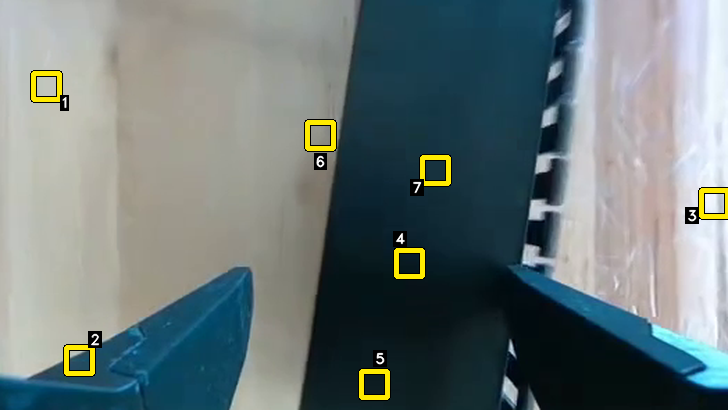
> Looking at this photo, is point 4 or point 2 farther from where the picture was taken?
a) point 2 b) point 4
b
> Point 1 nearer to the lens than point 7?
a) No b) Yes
a
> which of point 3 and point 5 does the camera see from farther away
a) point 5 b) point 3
b
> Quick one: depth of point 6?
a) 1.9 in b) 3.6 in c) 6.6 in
c
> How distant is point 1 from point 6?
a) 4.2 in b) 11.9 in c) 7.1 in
a
